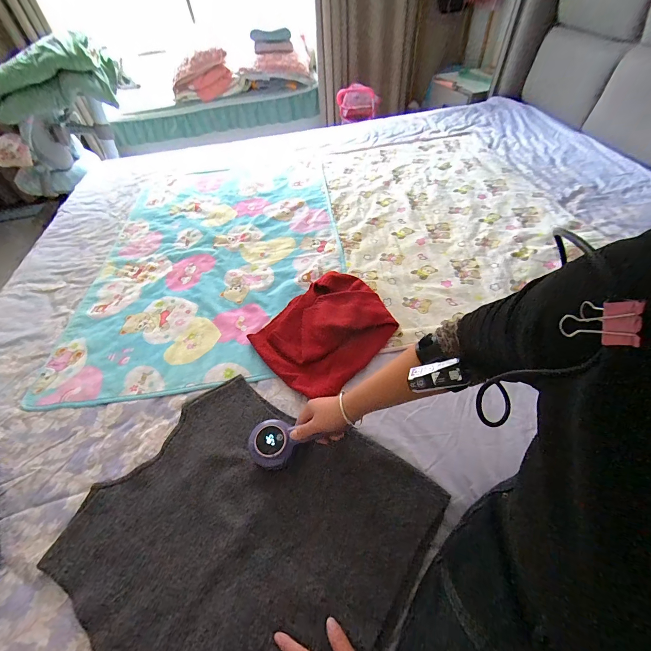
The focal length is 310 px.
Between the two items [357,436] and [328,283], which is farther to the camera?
[328,283]

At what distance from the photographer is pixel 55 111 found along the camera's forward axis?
174.2 cm

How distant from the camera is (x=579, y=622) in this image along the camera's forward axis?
29.2 cm

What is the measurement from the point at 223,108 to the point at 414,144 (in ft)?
5.45

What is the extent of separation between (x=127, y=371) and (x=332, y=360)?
47.0cm

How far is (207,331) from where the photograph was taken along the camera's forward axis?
2.545 feet

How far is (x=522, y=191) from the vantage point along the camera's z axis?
1129mm

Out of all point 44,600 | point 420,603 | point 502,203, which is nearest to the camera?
point 420,603

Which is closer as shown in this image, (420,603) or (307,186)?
(420,603)

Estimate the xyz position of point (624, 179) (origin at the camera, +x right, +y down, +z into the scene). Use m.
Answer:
(1.050, -0.511, 1.124)

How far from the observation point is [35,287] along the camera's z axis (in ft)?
3.19

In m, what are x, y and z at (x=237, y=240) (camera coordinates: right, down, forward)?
(-0.294, -0.281, 1.047)

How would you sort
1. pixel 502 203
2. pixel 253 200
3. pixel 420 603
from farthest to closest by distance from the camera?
pixel 253 200
pixel 502 203
pixel 420 603

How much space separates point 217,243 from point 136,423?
2.044ft

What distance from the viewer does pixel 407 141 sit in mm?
1518

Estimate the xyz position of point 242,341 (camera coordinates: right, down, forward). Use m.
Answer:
(-0.196, 0.039, 0.739)

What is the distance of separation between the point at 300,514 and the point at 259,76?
108.18 inches

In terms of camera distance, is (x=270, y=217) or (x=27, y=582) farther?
(x=270, y=217)

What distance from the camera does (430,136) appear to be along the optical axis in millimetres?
1528

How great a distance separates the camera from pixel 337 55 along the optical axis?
89.22 inches

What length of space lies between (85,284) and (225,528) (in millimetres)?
889

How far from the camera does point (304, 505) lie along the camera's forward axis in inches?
19.50

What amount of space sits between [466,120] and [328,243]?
1231mm
